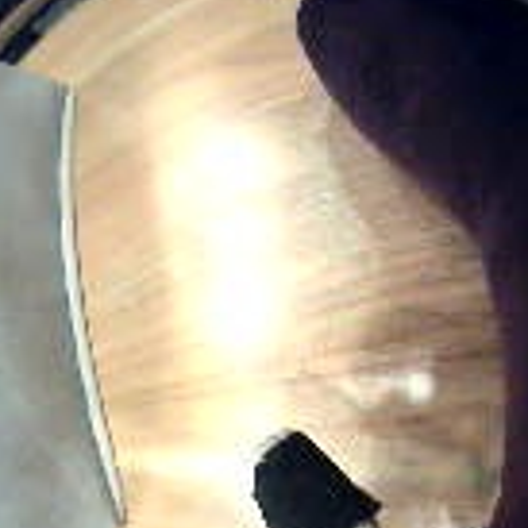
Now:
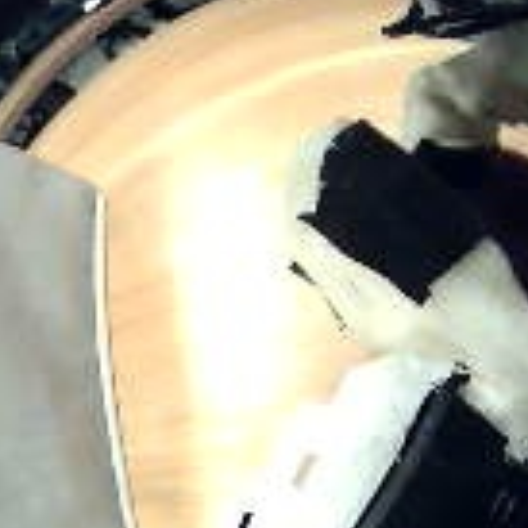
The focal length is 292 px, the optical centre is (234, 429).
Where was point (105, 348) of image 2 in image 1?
[71, 235]
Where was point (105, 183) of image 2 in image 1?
[78, 81]
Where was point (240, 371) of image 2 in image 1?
[228, 214]
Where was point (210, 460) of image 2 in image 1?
[193, 337]
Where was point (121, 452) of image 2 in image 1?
[88, 350]
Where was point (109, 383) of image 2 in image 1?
[75, 273]
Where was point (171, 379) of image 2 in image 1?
[143, 247]
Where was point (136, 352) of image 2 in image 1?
[104, 229]
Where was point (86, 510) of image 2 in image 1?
[47, 421]
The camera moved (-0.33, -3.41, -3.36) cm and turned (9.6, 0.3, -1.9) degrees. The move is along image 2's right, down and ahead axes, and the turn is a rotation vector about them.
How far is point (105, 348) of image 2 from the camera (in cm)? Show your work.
In image 1: (71, 235)
Lens distortion: too large to triangulate
Depth ≈ 17.8 cm
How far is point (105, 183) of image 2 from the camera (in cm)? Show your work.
In image 1: (78, 81)
Lens distortion: too large to triangulate
Depth ≈ 17.4 cm
